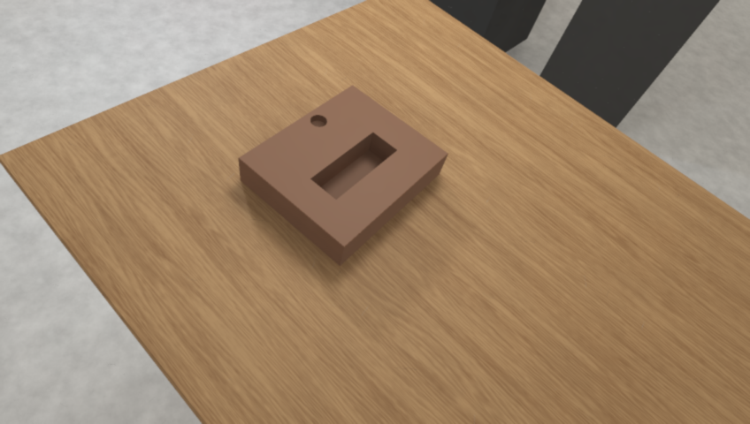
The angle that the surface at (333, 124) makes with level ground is 0 degrees.
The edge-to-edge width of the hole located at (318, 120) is 2 cm.
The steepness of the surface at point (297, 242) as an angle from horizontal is 0 degrees.
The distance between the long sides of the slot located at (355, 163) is 4 cm.
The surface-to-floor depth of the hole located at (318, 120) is 1 cm.
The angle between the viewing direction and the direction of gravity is 36 degrees.
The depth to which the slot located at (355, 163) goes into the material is 3 cm.
